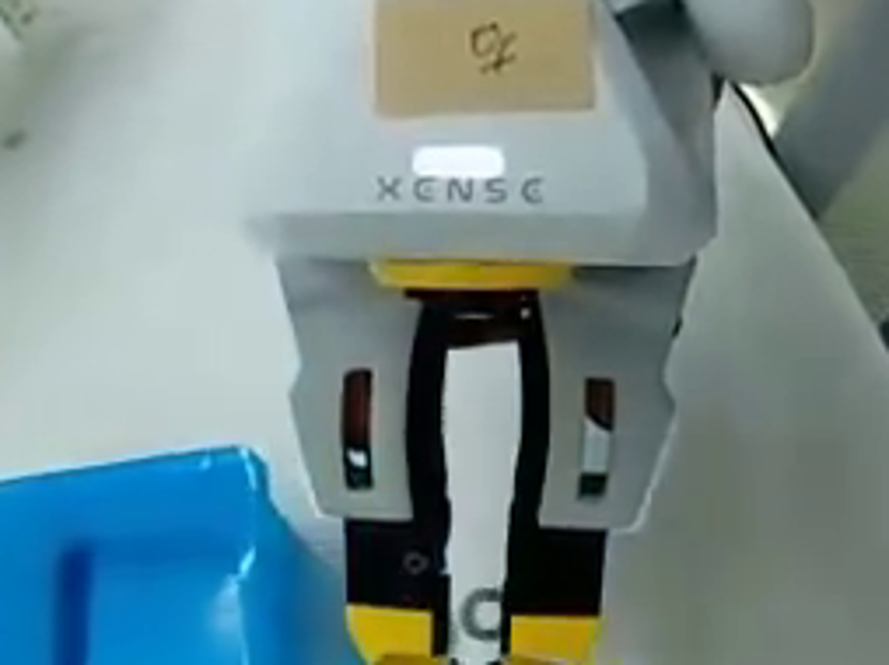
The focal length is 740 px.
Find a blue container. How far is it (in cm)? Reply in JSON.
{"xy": [148, 610], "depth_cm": 24.9}
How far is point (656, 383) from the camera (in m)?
0.15
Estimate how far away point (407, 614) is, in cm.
15.8
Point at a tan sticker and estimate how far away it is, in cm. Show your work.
Pixel: (512, 50)
Opposite edges: (377, 58), (591, 49)
Size in the image = √((591 − 377)² + (58 − 49)²) = 214 px
Real size ≈ 2.4 cm
Distance = focal length × real size / size in the image = 740 × 2.4 / 214 = 8.3 cm
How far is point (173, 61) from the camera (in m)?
0.50
